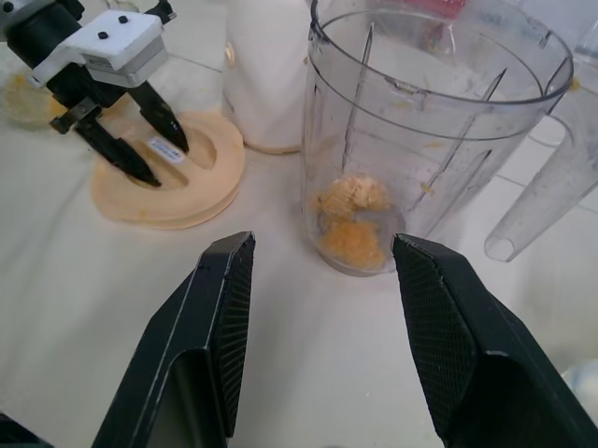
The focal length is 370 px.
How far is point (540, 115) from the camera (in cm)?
15.8
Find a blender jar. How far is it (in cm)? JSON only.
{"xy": [424, 95], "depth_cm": 14.5}
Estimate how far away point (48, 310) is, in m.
0.25
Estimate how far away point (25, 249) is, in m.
0.28
